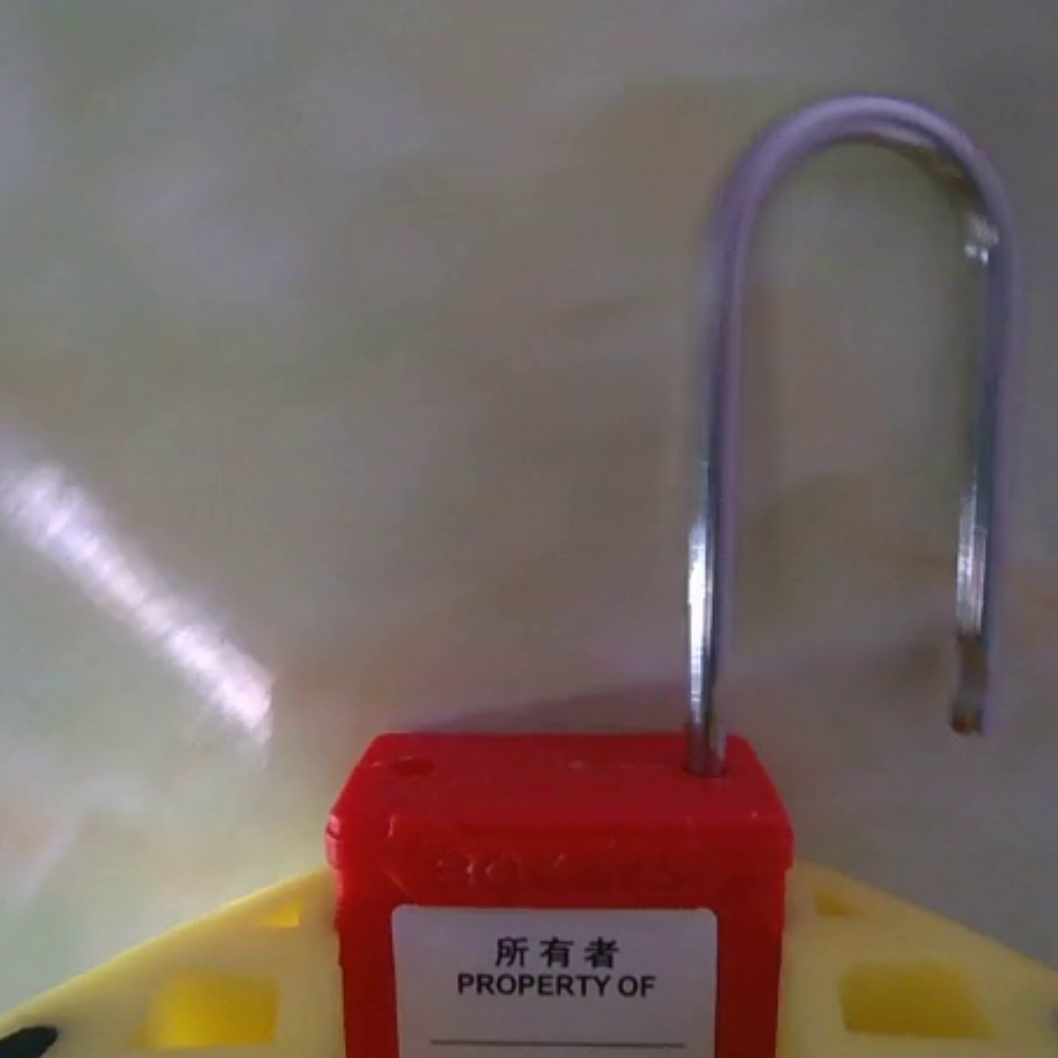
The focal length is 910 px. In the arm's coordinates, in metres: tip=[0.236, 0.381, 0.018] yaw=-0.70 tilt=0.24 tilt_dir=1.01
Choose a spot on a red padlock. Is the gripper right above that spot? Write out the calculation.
Red padlock: at (557, 867)
Going straight down, the gripper lands at: (556, 894)
Error right in the picture ~ 0.001 m
Error up in the picture ~ 0.015 m
Picture right, in the arm's axes = (cos(yaw), sin(yaw)) = (cos(-0.70), sin(-0.70)) = (0.765, -0.644)
Picture up, in the arm's axes = (-sin(yaw), cos(yaw)) = (0.644, 0.765)
Move = error right * picture right + error up * picture up = 0.001 * (0.765, -0.644) + 0.015 * (0.644, 0.765) = (0.010, 0.011) m
Goal = tip + move = (0.236, 0.381) + (0.010, 0.011) = (0.246, 0.392) m
Distance to move = sqrt(0.010**2 + 0.011**2) = 0.015 m
Lined up (within 0.02 m)? 0.015 < 0.02, so yes
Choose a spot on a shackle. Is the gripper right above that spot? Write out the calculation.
Shackle: at (860, 129)
Going straight down, the gripper lands at: (556, 894)
Error right in the picture ~ 0.028 m
Error up in the picture ~ 0.075 m
Picture right, in the arm's axes = (cos(yaw), sin(yaw)) = (cos(-0.70), sin(-0.70)) = (0.765, -0.644)
Picture up, in the arm's axes = (-sin(yaw), cos(yaw)) = (0.644, 0.765)
Move = error right * picture right + error up * picture up = 0.028 * (0.765, -0.644) + 0.075 * (0.644, 0.765) = (0.070, 0.039) m
Goal = tip + move = (0.236, 0.381) + (0.070, 0.039) = (0.306, 0.420) m
Distance to move = sqrt(0.070**2 + 0.039**2) = 0.080 m
Lined up (within 0.02 m)? 0.080 >= 0.02, so no
